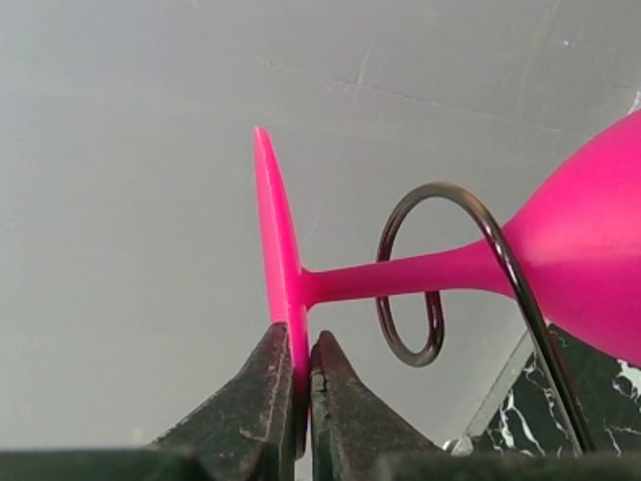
Where along the depth axis is the point at x=5, y=248, counting from the camera? Reply in plain English.
Answer:
Roughly 412mm from the viewpoint.
Please compute the straight-line distance between the point at x=5, y=248 and the point at x=596, y=282. Reply in plain English.
Answer:
My estimate is 382mm.
I want to know how far the point at x=624, y=439 is from the point at x=233, y=31. Reply in plain English.
Answer:
Somewhere around 418mm.
Is it the point at x=624, y=439 or the point at x=596, y=282 that's farther from the camera? Reply in plain English.
Answer:
The point at x=624, y=439, by depth.
The point at x=233, y=31 — depth? Reply in plain English.
Answer:
Close to 383mm.
the depth at the point at x=598, y=298? Reply in plain English.
Answer:
Approximately 142mm.
